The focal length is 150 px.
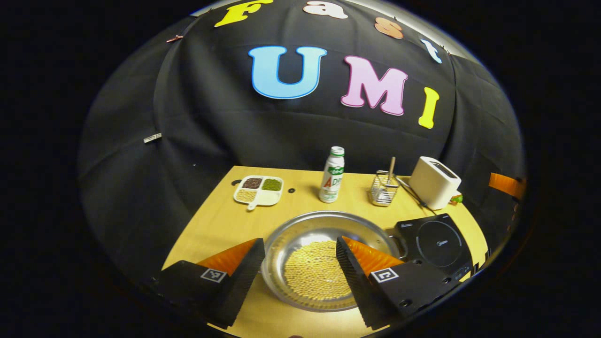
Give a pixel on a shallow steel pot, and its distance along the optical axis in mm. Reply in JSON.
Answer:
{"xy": [301, 230], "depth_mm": 327}

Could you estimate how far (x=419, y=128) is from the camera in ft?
2.073

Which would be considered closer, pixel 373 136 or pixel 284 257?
pixel 284 257

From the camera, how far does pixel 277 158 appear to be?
2.268 feet

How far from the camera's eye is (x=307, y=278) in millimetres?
240

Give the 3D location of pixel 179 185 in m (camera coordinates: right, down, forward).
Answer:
(-0.667, 0.086, 0.627)

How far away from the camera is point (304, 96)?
21.55 inches

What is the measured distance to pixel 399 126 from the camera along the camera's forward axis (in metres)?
0.635

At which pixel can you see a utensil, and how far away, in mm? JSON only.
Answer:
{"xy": [392, 166], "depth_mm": 482}

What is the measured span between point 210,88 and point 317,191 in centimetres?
67.1

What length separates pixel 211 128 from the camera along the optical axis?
0.564m

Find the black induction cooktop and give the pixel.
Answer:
[439,243]

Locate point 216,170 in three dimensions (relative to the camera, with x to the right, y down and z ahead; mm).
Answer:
(-415, -5, 665)

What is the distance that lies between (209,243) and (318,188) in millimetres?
430

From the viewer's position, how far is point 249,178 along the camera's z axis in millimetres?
555

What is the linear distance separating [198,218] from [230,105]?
0.509 m

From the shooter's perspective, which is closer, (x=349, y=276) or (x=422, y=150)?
(x=349, y=276)

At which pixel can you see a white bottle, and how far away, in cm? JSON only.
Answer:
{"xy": [332, 174], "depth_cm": 43.0}

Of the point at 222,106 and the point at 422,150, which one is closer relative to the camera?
the point at 222,106

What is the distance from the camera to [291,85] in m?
0.512

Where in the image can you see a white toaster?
[434, 182]

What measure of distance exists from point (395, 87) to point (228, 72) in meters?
0.765
